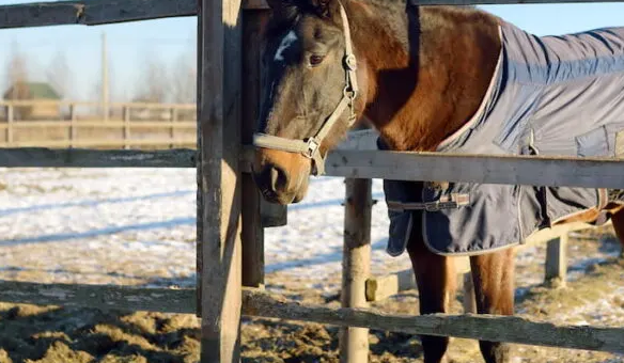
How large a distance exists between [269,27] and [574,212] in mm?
1552

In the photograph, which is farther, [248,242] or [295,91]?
[248,242]

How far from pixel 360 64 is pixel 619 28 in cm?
198

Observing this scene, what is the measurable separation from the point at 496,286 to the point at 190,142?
1957 cm

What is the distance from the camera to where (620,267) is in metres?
7.31

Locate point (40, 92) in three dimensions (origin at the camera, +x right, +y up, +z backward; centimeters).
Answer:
(-2127, 705, -6276)

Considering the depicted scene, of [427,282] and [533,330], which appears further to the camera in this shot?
[427,282]

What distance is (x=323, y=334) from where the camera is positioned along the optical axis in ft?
17.0

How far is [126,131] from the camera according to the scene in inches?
819

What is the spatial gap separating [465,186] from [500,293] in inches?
20.0

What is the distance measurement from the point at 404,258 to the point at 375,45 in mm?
4524

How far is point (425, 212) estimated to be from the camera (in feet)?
10.3

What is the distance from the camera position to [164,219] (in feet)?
34.4

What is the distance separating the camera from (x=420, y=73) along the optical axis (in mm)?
3169

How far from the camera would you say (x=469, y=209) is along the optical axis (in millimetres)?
3044

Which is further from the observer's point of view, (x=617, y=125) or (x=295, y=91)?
(x=617, y=125)

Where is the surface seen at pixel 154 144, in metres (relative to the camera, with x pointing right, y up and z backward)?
(-4.42, 1.05, -22.36)

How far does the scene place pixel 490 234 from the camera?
303 cm

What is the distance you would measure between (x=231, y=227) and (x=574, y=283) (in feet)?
14.3

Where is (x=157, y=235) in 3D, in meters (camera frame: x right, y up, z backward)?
(-1.79, -0.62, -9.27)

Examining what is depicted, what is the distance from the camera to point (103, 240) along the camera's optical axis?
8903 millimetres
